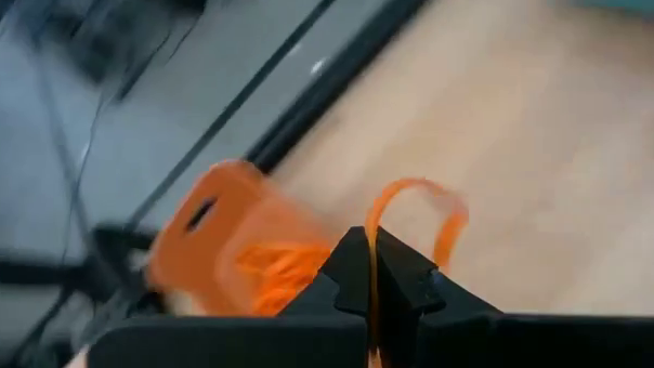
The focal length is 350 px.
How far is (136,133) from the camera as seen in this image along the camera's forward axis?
200.8 centimetres

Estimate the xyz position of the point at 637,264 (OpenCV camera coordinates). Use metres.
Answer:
(0.156, 0.041, 0.171)

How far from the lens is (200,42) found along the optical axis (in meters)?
2.011

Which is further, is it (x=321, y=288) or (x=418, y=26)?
(x=418, y=26)

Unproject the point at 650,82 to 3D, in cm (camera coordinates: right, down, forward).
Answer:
(18.3, -5.7, 19.4)

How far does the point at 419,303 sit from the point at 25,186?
316.6 cm

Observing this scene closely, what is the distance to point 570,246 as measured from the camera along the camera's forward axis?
187 millimetres

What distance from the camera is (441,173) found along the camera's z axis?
233mm

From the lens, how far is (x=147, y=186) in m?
1.802

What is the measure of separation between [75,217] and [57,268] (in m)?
0.687

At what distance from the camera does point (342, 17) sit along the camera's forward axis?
5.107 ft

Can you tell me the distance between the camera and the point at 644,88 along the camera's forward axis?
19.4cm

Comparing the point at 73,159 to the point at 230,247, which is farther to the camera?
the point at 73,159

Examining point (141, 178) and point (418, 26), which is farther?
point (141, 178)

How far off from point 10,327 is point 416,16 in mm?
2661

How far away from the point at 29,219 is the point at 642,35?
2.959 metres

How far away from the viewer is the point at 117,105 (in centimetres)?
221.5

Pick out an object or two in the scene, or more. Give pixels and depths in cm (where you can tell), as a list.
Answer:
- orange rubber band (417, 200)
- orange basket (227, 244): 28.7 cm
